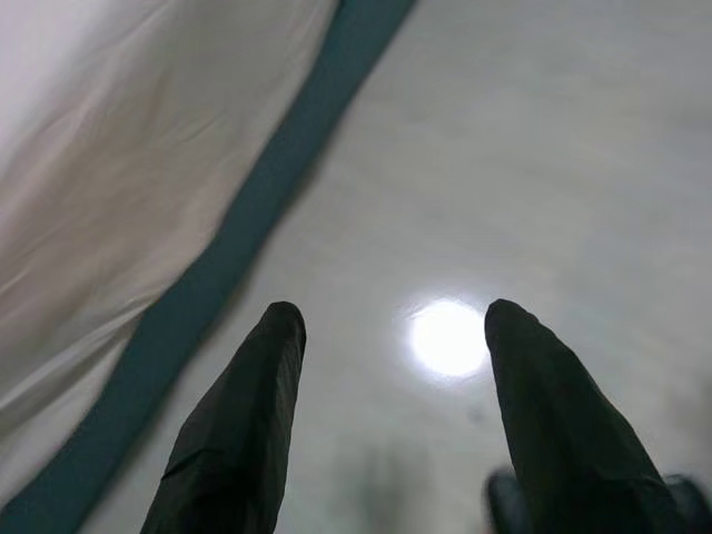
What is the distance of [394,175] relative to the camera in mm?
818

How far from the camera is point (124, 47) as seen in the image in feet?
1.169

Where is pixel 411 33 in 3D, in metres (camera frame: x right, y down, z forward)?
(0.102, -0.446, 0.875)

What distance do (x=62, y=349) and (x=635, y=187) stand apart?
893mm

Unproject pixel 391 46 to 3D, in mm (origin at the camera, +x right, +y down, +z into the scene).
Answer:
(63, -420, 872)

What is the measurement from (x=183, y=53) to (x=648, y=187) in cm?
79.5

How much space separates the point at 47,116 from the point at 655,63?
0.966 metres

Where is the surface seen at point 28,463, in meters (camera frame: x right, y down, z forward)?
(-0.320, 0.193, 0.439)

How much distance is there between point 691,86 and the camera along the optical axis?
0.829m

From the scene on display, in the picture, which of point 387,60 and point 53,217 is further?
point 387,60

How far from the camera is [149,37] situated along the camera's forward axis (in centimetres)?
36.4

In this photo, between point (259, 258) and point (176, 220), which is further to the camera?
point (259, 258)

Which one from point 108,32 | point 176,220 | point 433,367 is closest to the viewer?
point 108,32

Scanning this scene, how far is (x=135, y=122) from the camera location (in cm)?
37.8

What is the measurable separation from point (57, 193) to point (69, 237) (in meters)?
0.039

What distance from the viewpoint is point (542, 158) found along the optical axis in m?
0.813

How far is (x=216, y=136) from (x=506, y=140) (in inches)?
21.88

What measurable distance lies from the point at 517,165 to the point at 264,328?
2.641 feet

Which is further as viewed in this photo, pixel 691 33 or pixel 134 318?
pixel 691 33

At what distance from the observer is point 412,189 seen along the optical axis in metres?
0.810

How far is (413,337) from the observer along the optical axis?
2.388 feet

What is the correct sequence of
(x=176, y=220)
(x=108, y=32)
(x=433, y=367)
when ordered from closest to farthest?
(x=108, y=32)
(x=176, y=220)
(x=433, y=367)

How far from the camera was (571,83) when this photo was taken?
833 mm
